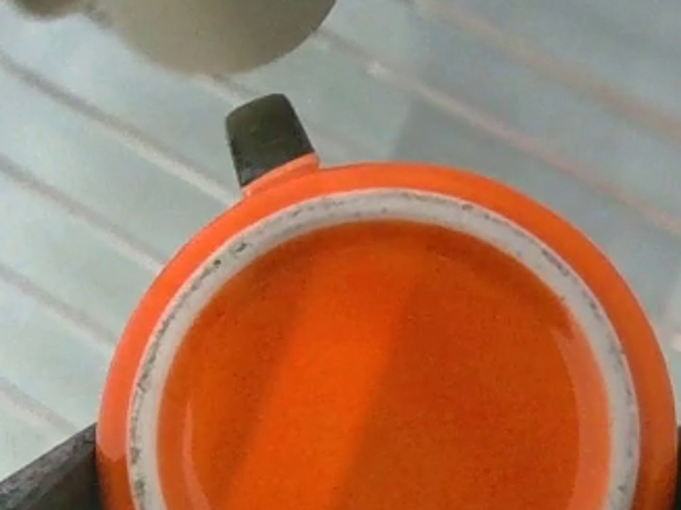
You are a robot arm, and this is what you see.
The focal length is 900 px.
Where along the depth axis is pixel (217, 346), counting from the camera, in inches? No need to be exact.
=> ~5in
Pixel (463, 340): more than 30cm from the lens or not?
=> nope
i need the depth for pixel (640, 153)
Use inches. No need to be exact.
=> ~10in
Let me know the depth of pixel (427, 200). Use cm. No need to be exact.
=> ~12cm
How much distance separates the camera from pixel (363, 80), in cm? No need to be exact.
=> ~28cm
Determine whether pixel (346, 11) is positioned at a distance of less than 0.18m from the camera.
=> nope
